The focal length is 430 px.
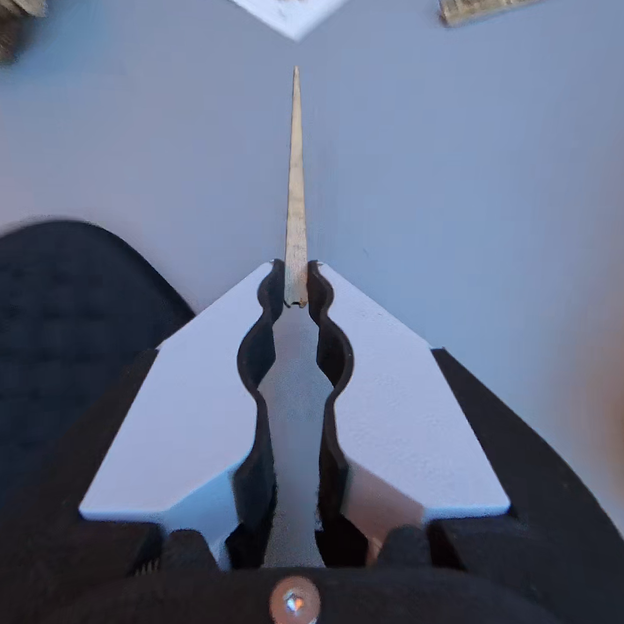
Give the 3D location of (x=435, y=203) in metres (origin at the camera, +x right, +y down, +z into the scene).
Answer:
(0.059, -0.053, 0.210)

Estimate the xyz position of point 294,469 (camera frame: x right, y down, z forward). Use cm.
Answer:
(-0.7, 5.9, 16.5)

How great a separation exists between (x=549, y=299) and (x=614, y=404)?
0.159 feet

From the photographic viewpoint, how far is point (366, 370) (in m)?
0.090

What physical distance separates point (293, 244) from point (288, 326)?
0.142ft

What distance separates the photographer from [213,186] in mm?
210

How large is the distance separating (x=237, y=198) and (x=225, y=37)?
0.112m

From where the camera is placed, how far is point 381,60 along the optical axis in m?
0.243

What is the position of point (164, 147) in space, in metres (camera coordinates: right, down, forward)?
(-0.075, -0.084, 0.217)

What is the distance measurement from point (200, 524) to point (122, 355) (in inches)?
4.26

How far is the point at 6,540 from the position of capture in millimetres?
60

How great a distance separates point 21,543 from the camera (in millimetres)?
60

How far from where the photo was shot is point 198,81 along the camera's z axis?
234mm

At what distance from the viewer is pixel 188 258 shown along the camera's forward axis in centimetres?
19.6

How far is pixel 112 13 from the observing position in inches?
9.89

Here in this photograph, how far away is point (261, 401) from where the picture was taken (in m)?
0.084
